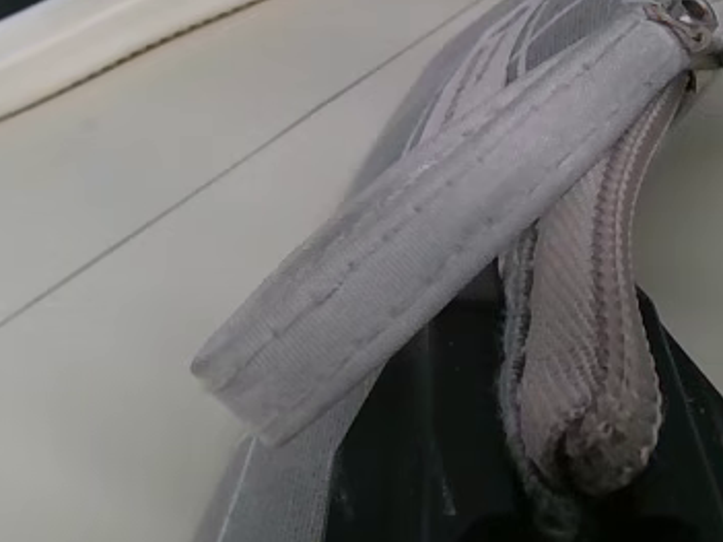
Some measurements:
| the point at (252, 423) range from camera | 7.3 cm |
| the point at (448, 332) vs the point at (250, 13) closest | the point at (448, 332) |
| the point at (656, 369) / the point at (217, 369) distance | 3.8 cm |
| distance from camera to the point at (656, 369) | 6.4 cm |
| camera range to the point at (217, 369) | 7.4 cm |
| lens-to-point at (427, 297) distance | 7.0 cm |
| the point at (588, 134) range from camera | 7.2 cm |
